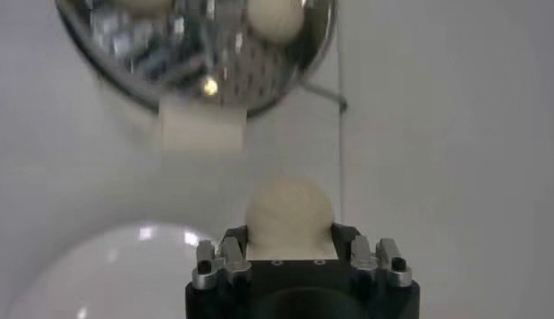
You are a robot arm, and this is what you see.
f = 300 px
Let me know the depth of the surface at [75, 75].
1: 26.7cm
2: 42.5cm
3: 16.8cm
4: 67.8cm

2

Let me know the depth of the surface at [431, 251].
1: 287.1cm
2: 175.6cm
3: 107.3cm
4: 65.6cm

4

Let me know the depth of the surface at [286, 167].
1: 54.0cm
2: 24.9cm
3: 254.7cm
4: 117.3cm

1

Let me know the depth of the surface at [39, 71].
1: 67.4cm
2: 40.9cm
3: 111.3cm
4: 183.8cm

2

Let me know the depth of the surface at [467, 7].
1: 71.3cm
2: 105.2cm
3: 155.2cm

1

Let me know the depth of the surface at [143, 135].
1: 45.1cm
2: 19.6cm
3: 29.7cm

1

